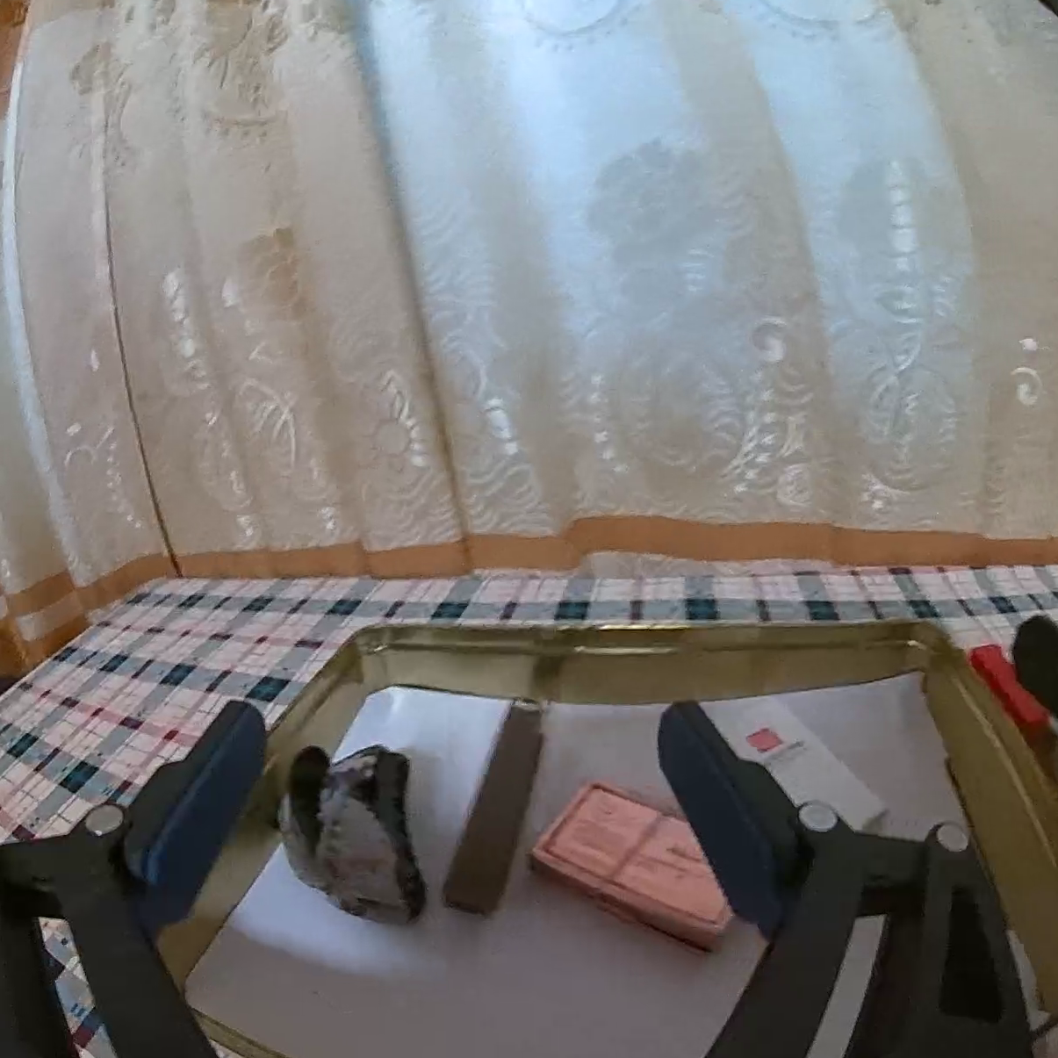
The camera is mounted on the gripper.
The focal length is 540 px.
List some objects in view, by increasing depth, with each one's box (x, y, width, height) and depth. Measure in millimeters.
pink rectangular box: [531, 782, 201, 168], 146 mm
dark brown bar: [443, 700, 100, 215], 148 mm
crumpled black gray object: [278, 745, 149, 179], 160 mm

